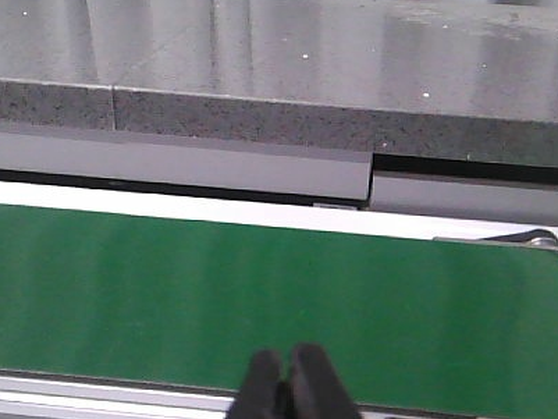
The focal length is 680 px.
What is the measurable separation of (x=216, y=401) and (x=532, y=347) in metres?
0.148

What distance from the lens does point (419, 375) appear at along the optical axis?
0.294 m

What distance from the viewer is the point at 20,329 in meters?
0.310

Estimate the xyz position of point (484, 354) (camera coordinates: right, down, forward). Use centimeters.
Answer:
(9.3, 6.5, 31.0)

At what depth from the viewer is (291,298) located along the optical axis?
34.4 centimetres

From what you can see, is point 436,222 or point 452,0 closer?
point 436,222

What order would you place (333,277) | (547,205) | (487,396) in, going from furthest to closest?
(547,205) → (333,277) → (487,396)

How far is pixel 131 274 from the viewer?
35.7 centimetres

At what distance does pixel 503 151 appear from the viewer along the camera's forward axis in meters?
0.556

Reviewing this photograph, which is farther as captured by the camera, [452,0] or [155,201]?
[452,0]

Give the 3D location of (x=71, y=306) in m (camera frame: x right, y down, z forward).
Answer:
(-0.099, 0.047, 0.329)

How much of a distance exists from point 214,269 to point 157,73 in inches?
11.88

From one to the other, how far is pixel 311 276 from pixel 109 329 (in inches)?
4.28

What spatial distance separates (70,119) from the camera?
0.580 metres

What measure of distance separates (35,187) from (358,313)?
37.6 cm

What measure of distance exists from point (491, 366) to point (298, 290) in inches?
3.96

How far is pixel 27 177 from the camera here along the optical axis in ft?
2.037

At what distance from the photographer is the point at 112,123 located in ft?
1.897

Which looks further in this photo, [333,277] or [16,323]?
[333,277]

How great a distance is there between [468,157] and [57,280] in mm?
351

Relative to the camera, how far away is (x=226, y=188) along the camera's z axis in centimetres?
61.2

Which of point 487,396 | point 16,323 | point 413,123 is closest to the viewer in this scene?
point 487,396

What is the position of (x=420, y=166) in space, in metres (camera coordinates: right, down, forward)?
(0.123, -0.037, 0.594)
